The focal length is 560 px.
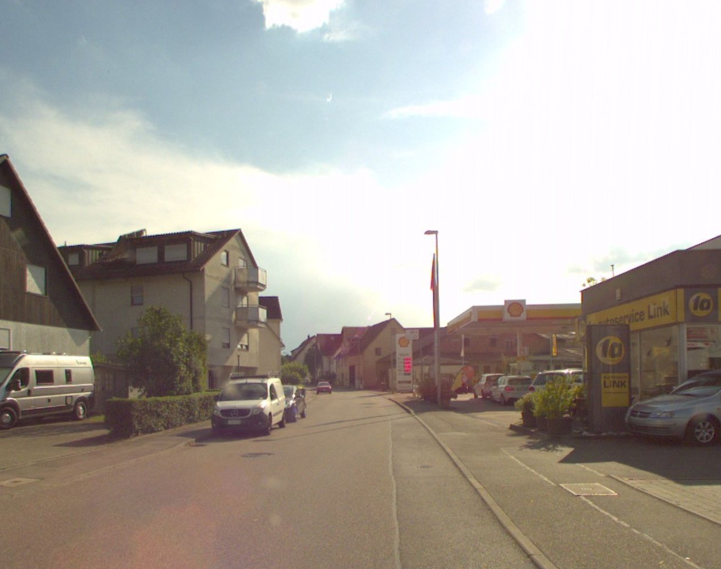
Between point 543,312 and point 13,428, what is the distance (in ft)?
88.1

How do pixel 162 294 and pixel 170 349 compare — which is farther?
pixel 162 294

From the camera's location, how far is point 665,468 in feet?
28.9

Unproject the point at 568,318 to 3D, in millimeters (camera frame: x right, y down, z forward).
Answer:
(11581, 2056, 32559)

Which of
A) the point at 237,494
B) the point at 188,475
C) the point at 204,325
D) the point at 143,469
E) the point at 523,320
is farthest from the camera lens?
the point at 204,325

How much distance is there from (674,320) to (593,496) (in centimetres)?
858

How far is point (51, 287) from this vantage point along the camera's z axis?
23463mm

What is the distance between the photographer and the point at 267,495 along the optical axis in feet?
23.4

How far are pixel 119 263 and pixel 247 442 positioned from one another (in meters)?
26.6

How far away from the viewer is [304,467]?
979cm

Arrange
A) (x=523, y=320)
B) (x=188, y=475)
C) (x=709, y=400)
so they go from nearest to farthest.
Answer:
(x=188, y=475) → (x=709, y=400) → (x=523, y=320)

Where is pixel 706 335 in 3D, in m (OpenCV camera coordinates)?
(12.87, 2.03, 21.94)

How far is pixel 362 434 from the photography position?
1600 cm

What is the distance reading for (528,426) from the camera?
15.2 meters

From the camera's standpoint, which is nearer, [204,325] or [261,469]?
[261,469]

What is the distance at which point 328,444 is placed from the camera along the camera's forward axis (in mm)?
13479

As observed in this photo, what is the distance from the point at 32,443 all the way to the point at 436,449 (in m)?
10.2

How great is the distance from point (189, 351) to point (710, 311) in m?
16.6

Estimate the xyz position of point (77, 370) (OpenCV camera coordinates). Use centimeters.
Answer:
(-1095, 322, 2047)

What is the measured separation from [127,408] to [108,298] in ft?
83.2

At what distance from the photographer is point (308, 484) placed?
8.12 meters

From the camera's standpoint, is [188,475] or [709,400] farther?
[709,400]

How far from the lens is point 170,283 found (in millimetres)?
36200
